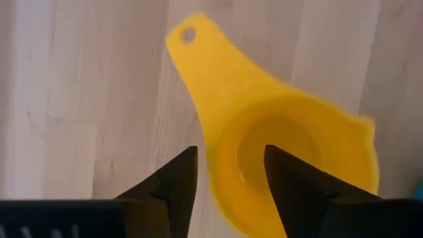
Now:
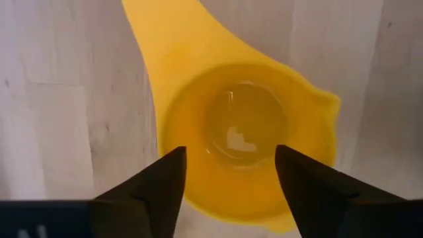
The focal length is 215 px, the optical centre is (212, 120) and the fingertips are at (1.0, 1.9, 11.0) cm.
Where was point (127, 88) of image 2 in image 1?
[137, 134]
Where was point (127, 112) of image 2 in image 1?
[134, 153]
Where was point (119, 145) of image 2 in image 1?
[120, 181]
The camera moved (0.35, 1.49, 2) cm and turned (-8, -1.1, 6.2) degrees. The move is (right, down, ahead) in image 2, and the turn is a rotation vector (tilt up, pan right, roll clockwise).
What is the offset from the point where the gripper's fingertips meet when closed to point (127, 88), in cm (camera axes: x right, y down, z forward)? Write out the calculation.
Match in image 1: (137, 134)
Lens distortion: small
Without the rotation = (137, 134) rotated by (8, 1.1, -6.2) degrees = (142, 112)
Shift in y = 112 - 88 = 24 px
Pixels from centre = 112 - 120 = -8 px
Depth = (focal length · move down - pixels from centre · move ahead) / shift = (215 · 1.49 - (-8) · 2) / 24 = (320.35 - (-16)) / 24 = 336.35 / 24 = 14.0 cm
Right of the camera = (x - centre x) · depth / focal length = (127 - 212) · 14.0 / 215 = -5.5 cm
Down from the camera = (y - centre y) · depth / focal length = (88 - 120) · 14.0 / 215 = -2.1 cm
From the fingertips = (right, down, depth) - fingertips = (-5.5, -2.1, 14.0) - (1.0, 1.9, 11.0) = (-6.5, -4.0, 3.0) cm
Is that point where the fingertips would close? no
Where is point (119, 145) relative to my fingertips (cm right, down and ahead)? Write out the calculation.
Match in image 1: (120, 181)
Lens distortion: small
Without the rotation = (120, 181) rotated by (8, 1.1, -6.2) degrees = (133, 158)
Shift in x = 133 - 119 = 14 px
Pixels from centre = 133 - 212 = -79 px
Depth = (focal length · move right - pixels from centre · move ahead) / shift = (215 · 0.35 - (-79) · 2) / 14 = (75.25 - (-158)) / 14 = 233.25 / 14 = 16.7 cm
Right of the camera = (x - centre x) · depth / focal length = (119 - 212) · 16.7 / 215 = -7.2 cm
Down from the camera = (y - centre y) · depth / focal length = (145 - 120) · 16.7 / 215 = 1.9 cm
From the fingertips = (right, down, depth) - fingertips = (-7.2, 1.9, 16.7) - (1.0, 1.9, 11.0) = (-8.2, 0.0, 5.7) cm
Is that point where the fingertips would close? no
